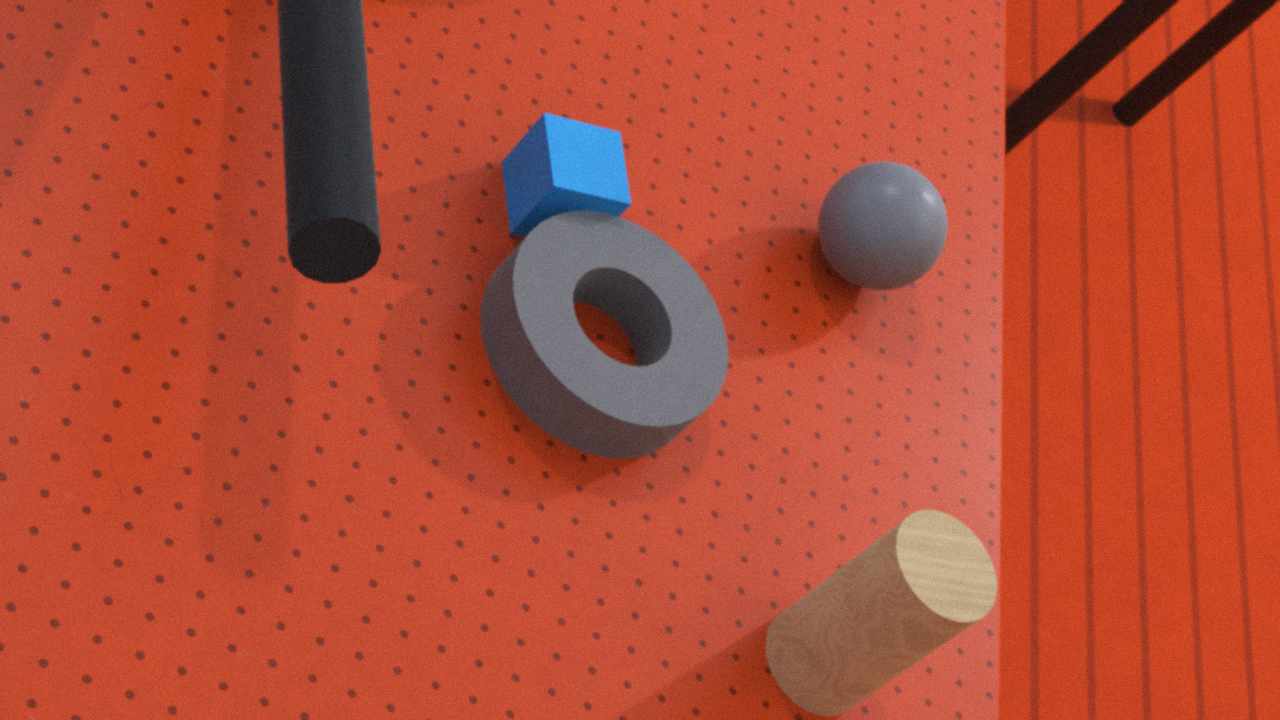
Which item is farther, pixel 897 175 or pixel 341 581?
pixel 897 175

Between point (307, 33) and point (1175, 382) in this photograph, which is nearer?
point (307, 33)

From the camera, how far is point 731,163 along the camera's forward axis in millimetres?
788

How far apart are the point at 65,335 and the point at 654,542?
0.559 feet

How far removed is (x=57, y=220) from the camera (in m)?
0.640

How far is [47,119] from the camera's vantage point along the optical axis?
65.5 cm

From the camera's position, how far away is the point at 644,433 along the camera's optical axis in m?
0.690

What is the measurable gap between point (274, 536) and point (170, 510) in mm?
27

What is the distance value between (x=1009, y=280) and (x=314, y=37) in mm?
1567

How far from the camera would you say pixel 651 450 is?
2.312 feet

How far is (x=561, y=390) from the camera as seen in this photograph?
0.679m

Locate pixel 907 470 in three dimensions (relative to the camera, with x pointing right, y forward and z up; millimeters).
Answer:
(81, 759, -33)

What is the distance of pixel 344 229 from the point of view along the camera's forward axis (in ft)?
1.942

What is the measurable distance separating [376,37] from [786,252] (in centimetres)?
14.4

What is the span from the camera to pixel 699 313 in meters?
0.718

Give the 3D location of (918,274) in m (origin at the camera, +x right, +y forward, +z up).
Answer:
(0.085, 0.772, 0.026)

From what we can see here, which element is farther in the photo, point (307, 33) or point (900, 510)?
point (900, 510)

